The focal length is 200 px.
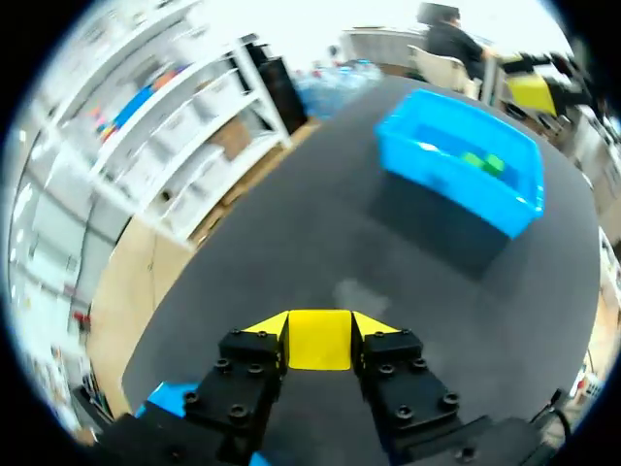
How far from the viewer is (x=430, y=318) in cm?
18.5

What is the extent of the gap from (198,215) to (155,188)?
1.296ft

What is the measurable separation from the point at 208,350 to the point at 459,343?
0.320 meters

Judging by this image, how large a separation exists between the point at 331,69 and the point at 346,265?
72.83 inches

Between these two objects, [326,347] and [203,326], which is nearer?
[326,347]

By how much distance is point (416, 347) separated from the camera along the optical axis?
0.069 meters

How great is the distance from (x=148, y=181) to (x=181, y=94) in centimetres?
73.9

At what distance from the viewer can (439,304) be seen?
18.9 centimetres

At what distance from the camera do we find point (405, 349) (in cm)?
6.9

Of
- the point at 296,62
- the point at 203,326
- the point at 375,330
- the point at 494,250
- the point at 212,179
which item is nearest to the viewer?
the point at 375,330

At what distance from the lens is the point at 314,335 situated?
0.340 feet

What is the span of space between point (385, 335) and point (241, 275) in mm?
232

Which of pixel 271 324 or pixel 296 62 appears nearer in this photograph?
pixel 271 324

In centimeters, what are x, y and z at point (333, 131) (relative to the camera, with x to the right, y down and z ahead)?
(2.6, -20.4, 35.7)

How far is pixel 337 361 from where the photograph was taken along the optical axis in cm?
9.8

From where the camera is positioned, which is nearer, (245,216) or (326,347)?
(326,347)

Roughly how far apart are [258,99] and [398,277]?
1.474 metres

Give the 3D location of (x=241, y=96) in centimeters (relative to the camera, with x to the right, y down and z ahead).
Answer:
(-52.0, -93.0, 104.0)

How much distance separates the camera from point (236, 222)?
1.020 ft

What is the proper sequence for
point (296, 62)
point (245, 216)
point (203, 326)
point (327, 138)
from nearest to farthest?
1. point (203, 326)
2. point (245, 216)
3. point (327, 138)
4. point (296, 62)

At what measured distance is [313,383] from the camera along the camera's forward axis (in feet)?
0.602

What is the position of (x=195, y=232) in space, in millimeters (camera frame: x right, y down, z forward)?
(-948, -38, 1352)

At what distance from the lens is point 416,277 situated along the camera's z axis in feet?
0.687
